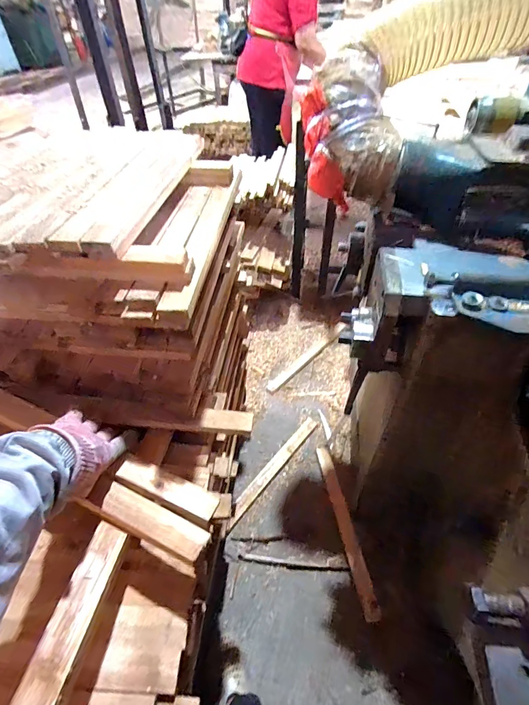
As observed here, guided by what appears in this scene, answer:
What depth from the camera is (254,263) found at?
1.545 metres

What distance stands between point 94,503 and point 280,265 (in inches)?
49.48

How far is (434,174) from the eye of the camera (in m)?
0.640

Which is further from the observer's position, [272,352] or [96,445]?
[272,352]

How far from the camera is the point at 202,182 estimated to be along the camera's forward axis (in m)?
0.730

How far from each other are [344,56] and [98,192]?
1.586 ft

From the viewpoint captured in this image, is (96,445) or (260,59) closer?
(96,445)

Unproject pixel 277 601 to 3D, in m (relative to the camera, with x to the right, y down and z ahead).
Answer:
(0.035, 0.668, 0.973)

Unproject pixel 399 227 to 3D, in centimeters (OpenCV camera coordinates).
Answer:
(26.1, -24.2, 69.9)

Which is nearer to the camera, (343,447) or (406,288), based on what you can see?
(406,288)

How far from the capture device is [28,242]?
44.4cm

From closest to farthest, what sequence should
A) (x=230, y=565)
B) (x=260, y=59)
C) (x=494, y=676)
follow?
(x=494, y=676)
(x=230, y=565)
(x=260, y=59)

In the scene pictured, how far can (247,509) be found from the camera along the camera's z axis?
1.133m

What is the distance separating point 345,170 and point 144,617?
2.497ft

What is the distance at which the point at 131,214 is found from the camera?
0.519 metres

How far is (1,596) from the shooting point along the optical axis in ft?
0.970

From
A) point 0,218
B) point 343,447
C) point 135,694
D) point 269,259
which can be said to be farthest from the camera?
point 269,259

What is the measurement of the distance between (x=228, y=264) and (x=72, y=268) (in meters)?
0.324

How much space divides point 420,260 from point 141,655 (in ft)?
2.310

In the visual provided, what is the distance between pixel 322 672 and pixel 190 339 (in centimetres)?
90.4

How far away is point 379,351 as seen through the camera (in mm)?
621

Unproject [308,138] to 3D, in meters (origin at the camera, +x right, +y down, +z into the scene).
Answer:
(0.082, -0.399, 0.676)

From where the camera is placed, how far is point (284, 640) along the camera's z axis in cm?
92.3
